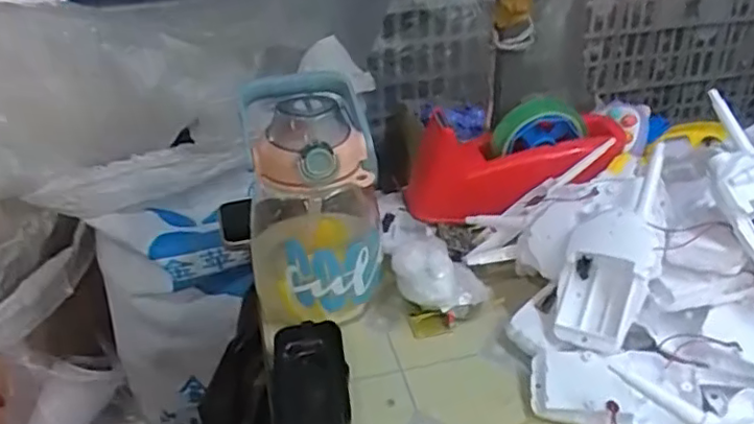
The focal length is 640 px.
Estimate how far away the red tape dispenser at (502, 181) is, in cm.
59.6
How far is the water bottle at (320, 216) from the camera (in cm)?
53.5
